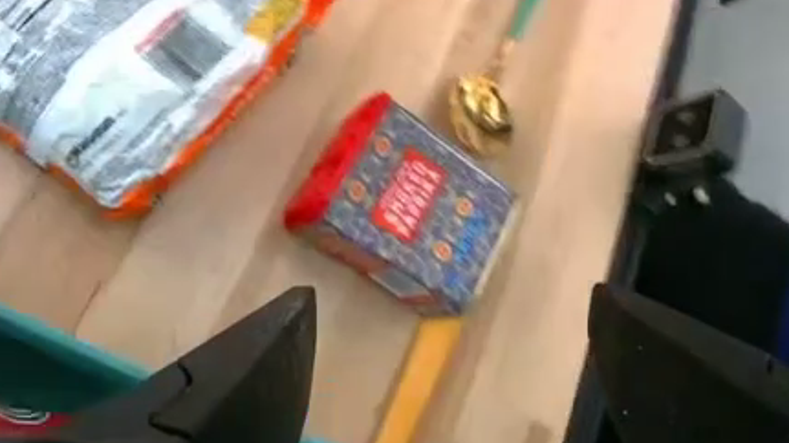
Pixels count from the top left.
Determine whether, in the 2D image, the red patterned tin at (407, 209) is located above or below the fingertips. above
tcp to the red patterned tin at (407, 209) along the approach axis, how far 0.133m
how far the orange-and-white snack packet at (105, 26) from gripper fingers 0.175m
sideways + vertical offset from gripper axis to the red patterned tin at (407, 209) 0.009m to the left, 0.030m down
